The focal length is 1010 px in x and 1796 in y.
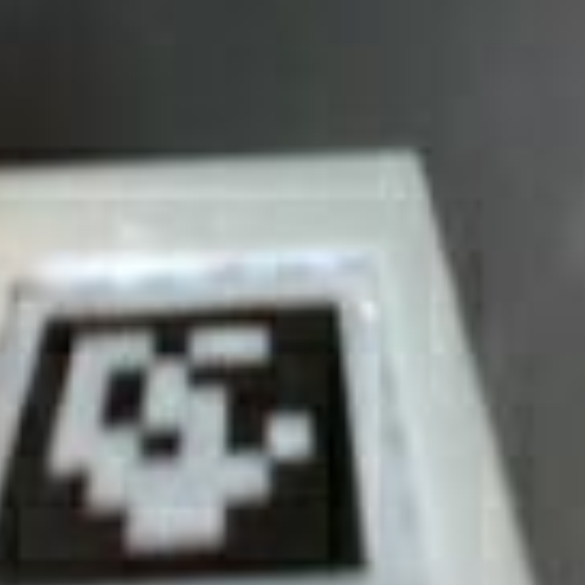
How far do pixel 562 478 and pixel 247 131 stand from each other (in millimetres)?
58

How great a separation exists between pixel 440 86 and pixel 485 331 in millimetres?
23

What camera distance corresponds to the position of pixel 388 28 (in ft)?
0.439

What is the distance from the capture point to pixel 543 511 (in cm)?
15.6

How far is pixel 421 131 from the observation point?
0.453 ft

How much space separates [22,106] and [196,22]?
2.3 cm

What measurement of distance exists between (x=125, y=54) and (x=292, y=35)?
0.071 feet

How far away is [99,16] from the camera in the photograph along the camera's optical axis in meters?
0.126

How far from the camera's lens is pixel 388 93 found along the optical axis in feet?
0.446

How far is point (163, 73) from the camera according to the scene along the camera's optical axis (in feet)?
0.425

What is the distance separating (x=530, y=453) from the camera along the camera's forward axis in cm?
15.3

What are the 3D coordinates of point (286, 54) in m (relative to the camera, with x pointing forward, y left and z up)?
(0.132, 0.001, 0.018)

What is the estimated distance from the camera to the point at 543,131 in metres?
0.141

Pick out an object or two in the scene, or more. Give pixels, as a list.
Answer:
- tag (183, 440)

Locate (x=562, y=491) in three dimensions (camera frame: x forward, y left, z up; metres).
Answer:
(0.156, -0.041, -0.017)
